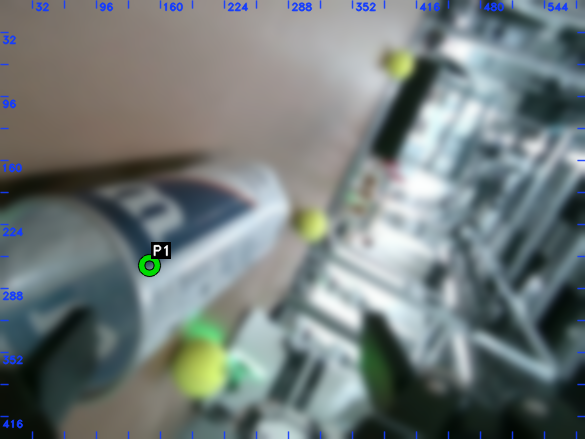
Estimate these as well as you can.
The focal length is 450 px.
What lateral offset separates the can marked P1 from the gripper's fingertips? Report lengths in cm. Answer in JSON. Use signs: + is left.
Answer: {"left_cm": 3.1}
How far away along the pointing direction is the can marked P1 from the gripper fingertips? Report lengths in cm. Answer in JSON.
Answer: {"answer_cm": 0.7}
